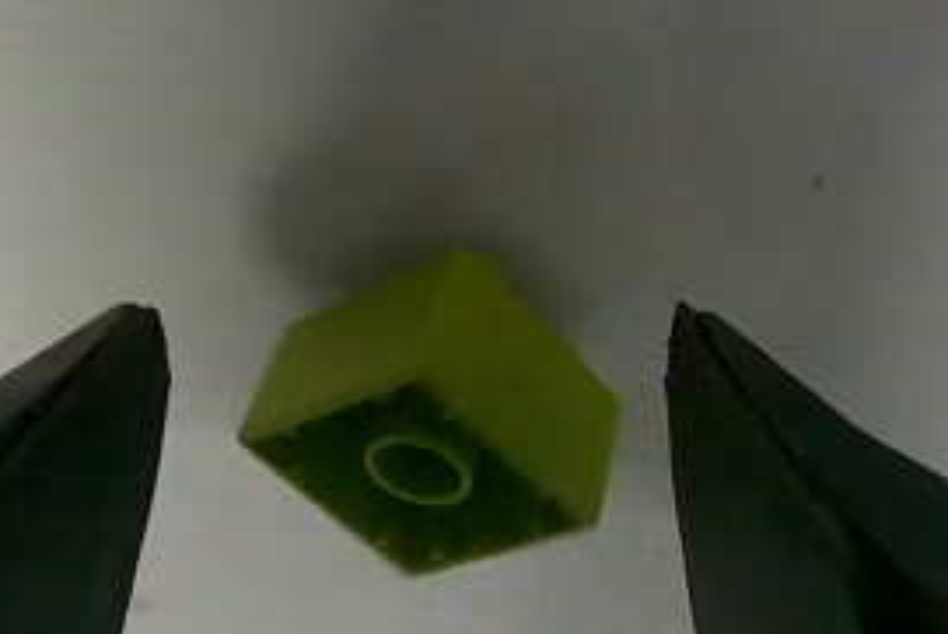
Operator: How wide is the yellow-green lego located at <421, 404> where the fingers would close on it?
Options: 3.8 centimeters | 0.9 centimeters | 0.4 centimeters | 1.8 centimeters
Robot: 3.8 centimeters
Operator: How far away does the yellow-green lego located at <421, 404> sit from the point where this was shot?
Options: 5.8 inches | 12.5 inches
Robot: 5.8 inches
